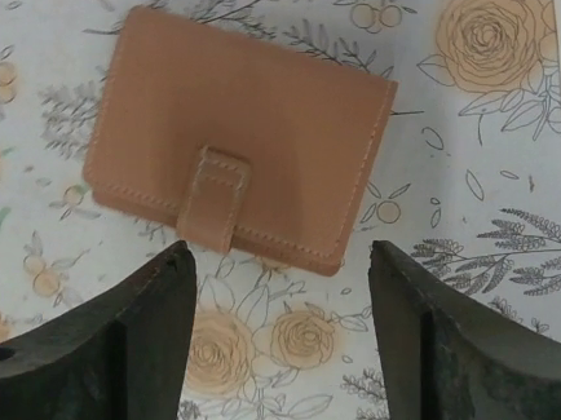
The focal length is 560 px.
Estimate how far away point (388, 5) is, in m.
0.212
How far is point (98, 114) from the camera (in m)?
0.210
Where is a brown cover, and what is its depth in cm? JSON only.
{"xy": [241, 124], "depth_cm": 20.4}
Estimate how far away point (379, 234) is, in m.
0.225
